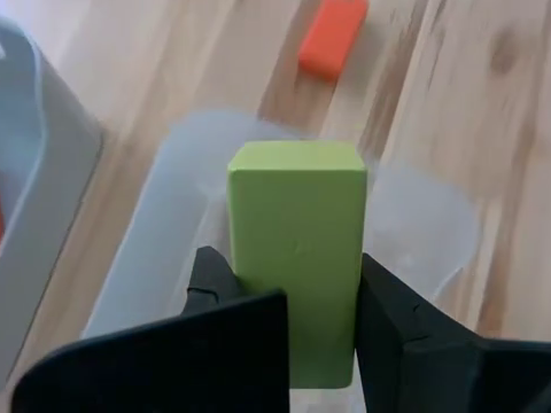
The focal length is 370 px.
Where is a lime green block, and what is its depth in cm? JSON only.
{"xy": [295, 179], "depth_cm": 7.6}
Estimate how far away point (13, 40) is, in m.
0.170
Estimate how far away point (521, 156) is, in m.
0.245
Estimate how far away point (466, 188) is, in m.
0.238
